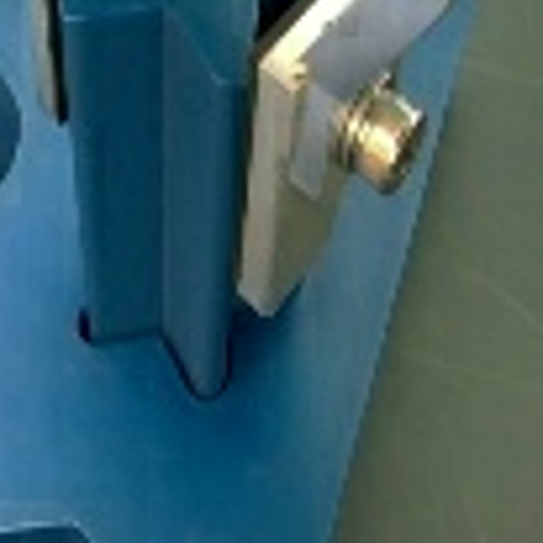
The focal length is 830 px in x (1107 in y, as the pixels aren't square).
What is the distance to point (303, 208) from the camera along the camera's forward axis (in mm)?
125

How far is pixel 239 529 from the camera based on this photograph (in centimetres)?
14.2

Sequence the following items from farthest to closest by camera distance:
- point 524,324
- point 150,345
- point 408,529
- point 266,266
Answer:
point 524,324
point 408,529
point 150,345
point 266,266

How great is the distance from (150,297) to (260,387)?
0.95 inches

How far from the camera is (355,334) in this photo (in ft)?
0.54

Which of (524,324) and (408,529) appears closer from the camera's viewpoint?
(408,529)

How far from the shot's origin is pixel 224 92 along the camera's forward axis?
113 millimetres

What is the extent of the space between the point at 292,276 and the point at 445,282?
0.12 metres

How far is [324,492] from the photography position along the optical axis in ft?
0.48

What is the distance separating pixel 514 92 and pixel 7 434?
18.8cm

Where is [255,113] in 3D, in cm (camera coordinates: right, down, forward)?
(-0.2, -1.6, 11.4)

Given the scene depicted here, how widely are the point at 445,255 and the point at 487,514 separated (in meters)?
0.06

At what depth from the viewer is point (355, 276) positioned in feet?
0.55

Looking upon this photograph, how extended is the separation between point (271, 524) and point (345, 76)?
6.3cm

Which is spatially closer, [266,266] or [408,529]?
[266,266]

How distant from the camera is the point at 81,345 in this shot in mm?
155

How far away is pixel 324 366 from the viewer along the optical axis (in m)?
0.16

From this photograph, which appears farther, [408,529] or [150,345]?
[408,529]

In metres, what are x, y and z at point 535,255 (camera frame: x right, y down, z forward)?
(0.072, -0.003, 0.245)

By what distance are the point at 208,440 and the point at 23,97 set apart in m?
0.08

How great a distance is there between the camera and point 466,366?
0.23 meters

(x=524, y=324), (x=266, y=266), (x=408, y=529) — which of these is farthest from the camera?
(x=524, y=324)

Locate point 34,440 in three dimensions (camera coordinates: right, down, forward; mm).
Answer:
(-43, 23, 146)
